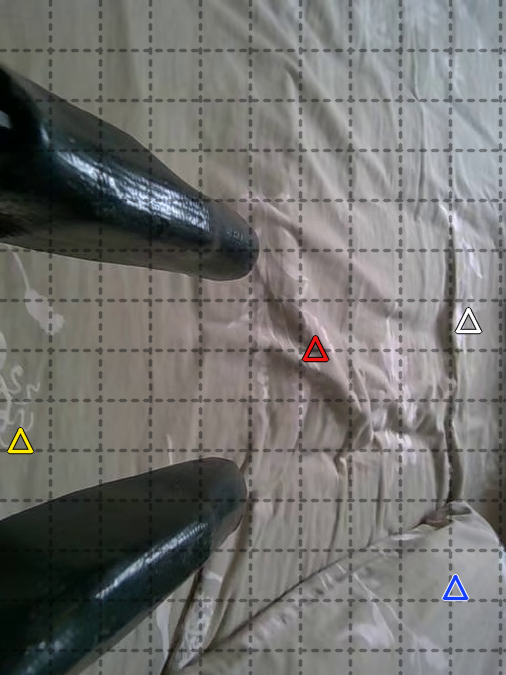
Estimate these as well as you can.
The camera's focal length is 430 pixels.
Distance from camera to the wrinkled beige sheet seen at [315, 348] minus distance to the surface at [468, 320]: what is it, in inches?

-8.2 inches.

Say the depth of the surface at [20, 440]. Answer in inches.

10.4 inches.

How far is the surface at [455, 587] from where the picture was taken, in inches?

16.9 inches.

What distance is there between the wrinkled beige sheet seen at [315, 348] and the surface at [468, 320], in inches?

13.2 inches.

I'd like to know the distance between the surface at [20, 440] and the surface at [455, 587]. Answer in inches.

17.1 inches.

